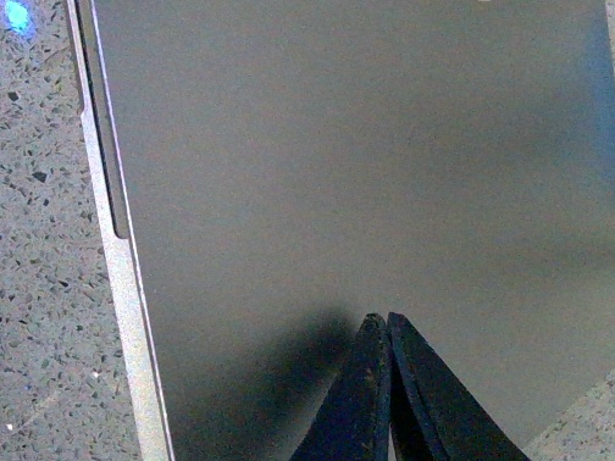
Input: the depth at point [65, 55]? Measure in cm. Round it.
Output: 15 centimeters
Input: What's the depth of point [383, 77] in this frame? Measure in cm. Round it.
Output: 11 centimeters
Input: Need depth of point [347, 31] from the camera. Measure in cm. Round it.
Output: 10 centimeters
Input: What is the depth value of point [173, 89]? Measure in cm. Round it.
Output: 9 centimeters
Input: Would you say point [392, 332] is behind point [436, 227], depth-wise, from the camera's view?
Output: no
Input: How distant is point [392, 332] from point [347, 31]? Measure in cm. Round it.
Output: 6 centimeters
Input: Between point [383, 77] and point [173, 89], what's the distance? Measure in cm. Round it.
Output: 5 centimeters
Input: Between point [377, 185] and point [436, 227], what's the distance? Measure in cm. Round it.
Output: 2 centimeters
